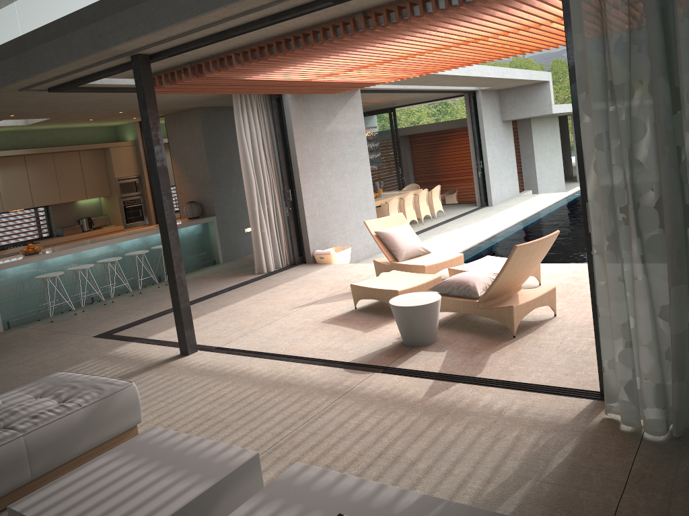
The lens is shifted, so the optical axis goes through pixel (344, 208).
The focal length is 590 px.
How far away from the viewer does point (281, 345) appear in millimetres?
5865

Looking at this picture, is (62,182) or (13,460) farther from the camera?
(62,182)

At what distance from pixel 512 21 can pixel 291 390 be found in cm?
380

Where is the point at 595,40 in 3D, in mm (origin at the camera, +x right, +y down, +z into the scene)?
(1351, -904, 3205)

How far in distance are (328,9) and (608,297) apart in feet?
10.1

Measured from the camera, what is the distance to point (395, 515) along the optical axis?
2492 millimetres

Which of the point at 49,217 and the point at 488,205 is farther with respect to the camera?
the point at 488,205

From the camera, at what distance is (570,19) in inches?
142

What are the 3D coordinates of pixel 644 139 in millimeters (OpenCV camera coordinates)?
(1640, -377, 3253)

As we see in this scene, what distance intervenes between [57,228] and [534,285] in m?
9.00

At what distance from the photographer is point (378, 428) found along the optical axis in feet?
12.5

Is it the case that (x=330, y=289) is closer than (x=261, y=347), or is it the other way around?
(x=261, y=347)

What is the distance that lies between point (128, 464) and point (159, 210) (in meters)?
2.92

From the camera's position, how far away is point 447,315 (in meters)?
6.09

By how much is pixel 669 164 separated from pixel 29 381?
575 centimetres

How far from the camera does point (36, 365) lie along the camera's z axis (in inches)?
246

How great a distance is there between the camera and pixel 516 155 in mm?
20595

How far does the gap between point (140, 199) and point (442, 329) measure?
8.47m

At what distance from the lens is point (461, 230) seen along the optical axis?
43.4ft

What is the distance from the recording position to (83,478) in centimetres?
317

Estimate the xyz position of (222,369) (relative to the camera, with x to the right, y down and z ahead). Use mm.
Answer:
(-1096, 1447, 5337)

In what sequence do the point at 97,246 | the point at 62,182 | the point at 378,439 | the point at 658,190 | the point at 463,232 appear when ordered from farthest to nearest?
the point at 463,232, the point at 62,182, the point at 97,246, the point at 378,439, the point at 658,190

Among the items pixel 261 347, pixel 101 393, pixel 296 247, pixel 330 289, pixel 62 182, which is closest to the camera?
pixel 101 393
